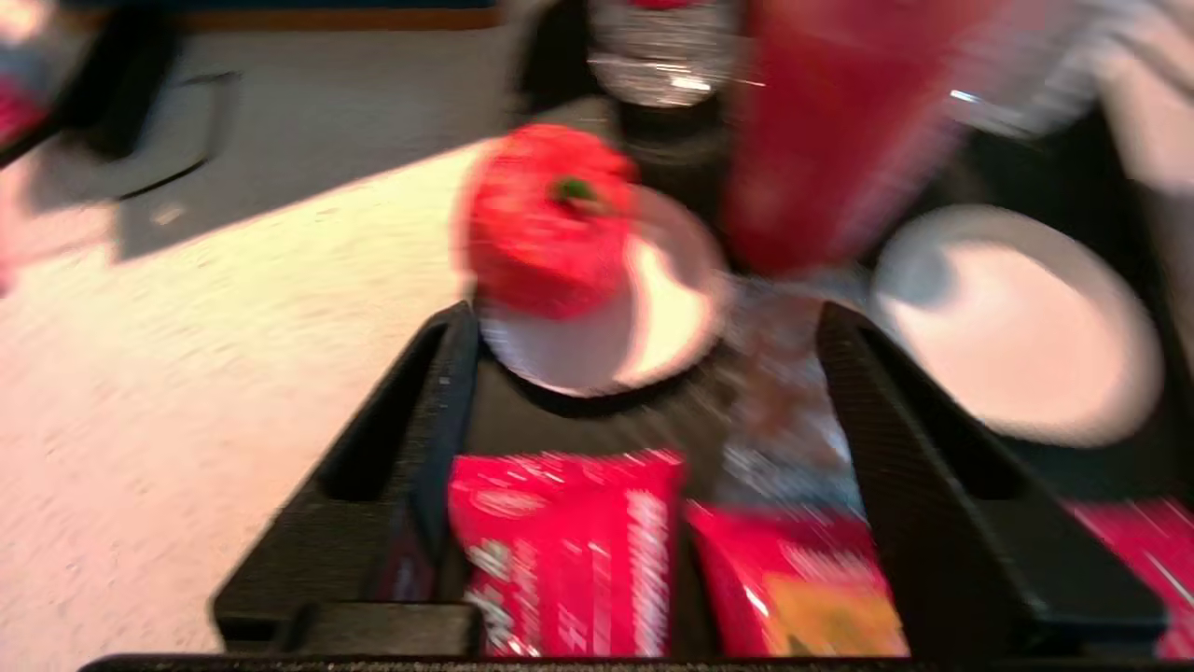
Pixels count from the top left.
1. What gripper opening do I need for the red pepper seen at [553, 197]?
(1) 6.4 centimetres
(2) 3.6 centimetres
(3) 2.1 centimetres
1
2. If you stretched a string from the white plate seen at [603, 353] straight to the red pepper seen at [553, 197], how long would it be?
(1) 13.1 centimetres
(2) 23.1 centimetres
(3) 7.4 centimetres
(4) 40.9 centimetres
3
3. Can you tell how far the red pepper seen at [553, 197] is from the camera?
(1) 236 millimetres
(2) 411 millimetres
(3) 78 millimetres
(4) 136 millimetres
1
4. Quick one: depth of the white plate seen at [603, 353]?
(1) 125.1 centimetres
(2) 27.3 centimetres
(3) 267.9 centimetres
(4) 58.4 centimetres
2
